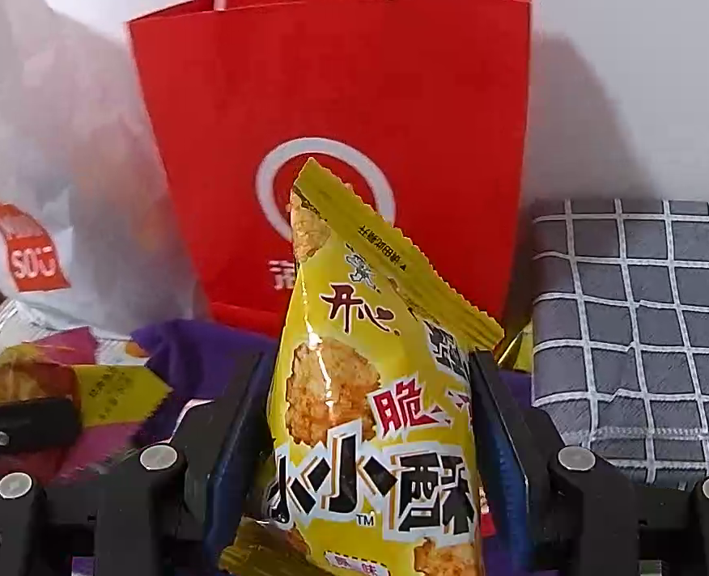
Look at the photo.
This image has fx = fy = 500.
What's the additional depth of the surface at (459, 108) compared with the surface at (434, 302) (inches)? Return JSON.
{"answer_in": 4.4}
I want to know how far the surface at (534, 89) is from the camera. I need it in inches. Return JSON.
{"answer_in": 13.3}
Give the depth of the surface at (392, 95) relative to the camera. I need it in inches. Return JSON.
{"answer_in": 9.2}
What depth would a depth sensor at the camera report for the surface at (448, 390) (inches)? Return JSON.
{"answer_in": 3.8}
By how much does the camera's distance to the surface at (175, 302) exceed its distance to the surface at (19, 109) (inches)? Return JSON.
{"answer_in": 5.5}
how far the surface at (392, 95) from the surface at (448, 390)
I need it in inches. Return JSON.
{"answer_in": 7.1}
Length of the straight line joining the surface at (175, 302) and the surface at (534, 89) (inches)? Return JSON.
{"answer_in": 13.2}
